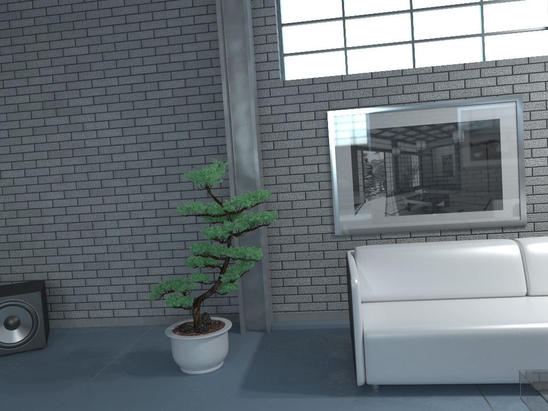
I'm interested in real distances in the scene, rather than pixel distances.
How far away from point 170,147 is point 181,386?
1.99 m

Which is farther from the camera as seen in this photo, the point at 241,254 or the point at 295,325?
the point at 295,325

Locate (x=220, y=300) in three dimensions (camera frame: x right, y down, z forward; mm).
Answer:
(-463, 817, 4081)

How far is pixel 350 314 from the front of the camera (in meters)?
2.78

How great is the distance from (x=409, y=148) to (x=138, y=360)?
2.59 meters

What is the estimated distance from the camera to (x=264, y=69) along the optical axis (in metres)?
3.89

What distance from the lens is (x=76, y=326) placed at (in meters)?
4.25

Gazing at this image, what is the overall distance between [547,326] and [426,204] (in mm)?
1501

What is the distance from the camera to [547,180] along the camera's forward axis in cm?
368

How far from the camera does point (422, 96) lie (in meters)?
3.75

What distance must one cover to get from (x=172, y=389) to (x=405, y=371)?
1365mm

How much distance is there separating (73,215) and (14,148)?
0.80 metres

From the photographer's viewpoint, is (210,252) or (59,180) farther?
(59,180)

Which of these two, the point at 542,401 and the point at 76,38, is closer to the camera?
the point at 542,401

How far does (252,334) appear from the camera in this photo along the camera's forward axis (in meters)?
3.73

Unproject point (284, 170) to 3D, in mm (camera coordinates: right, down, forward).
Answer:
(86, -290, 3929)

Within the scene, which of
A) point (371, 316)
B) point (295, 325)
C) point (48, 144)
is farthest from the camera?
point (48, 144)

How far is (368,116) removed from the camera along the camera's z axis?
150 inches

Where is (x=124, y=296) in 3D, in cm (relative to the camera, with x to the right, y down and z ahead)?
(-131, 80, 419)

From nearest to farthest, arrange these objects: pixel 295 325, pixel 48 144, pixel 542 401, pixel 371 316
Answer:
pixel 542 401, pixel 371 316, pixel 295 325, pixel 48 144

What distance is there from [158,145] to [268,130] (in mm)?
961

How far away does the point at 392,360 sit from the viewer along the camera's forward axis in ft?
8.34

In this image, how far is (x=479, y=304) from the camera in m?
2.87
